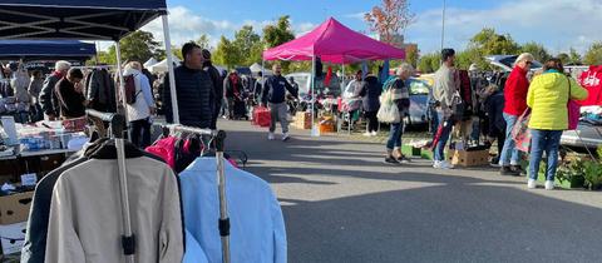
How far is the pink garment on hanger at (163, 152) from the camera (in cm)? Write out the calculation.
Edge pixels: (172, 136), (172, 168)
Physical span ≈ 20.0 cm
Span in the image = 168 - 136 = 32 px
Focal length ≈ 510 px
Depth = focal length × physical span / span in the image = 510 × 20.0 / 32 = 318.8 cm
